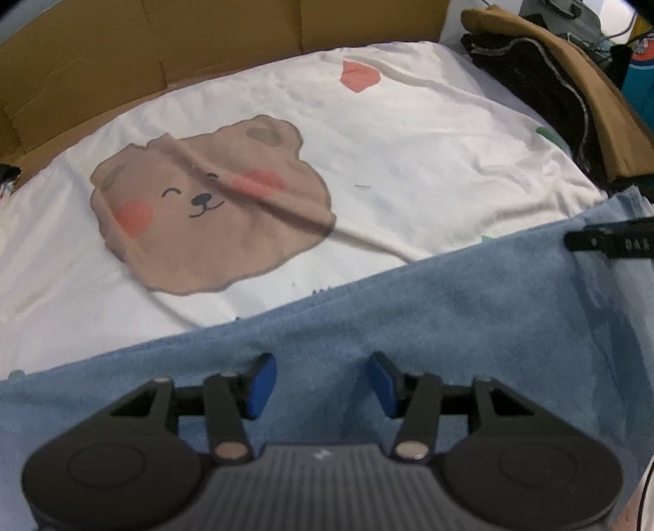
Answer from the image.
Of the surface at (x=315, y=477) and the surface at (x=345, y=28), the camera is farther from the surface at (x=345, y=28).
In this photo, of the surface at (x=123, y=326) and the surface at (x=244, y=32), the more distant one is the surface at (x=244, y=32).
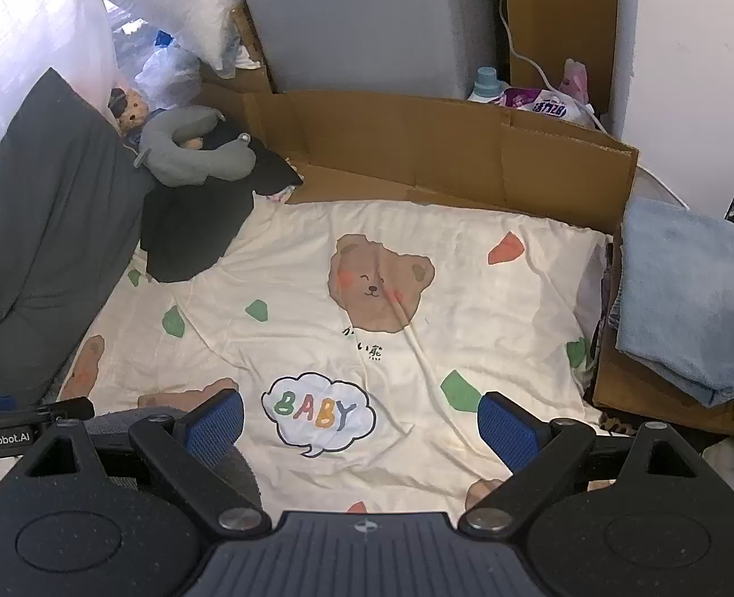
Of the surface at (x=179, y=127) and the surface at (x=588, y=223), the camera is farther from the surface at (x=179, y=127).
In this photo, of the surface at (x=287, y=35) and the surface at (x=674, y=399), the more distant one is the surface at (x=287, y=35).
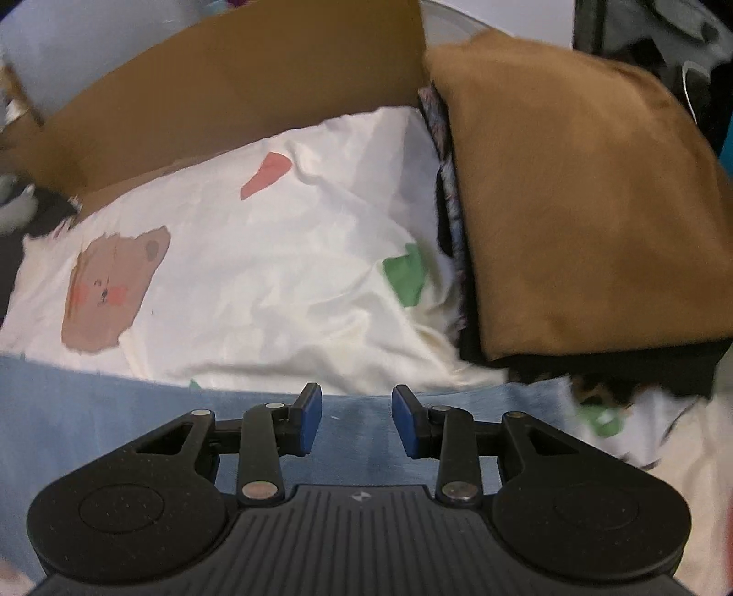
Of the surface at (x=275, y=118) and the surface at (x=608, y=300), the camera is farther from the surface at (x=275, y=118).
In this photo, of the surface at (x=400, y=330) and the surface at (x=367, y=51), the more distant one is the surface at (x=367, y=51).
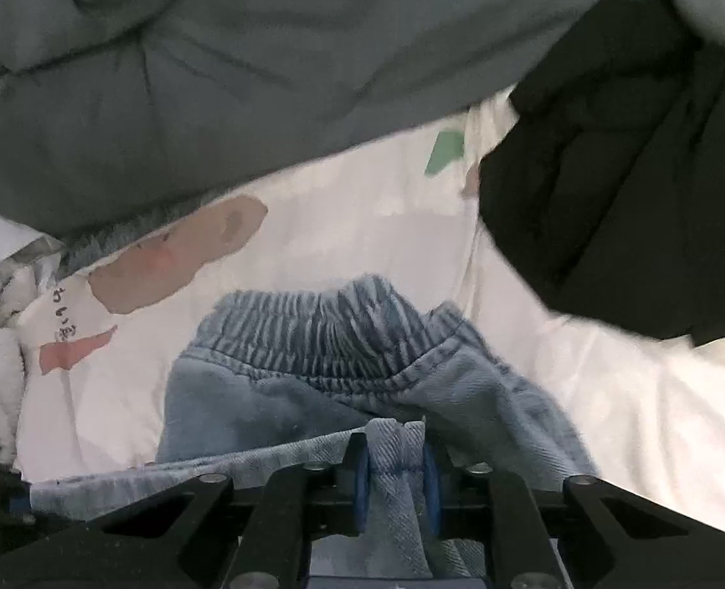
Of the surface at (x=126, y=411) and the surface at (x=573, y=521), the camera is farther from the surface at (x=126, y=411).
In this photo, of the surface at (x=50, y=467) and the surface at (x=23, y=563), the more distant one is the surface at (x=50, y=467).
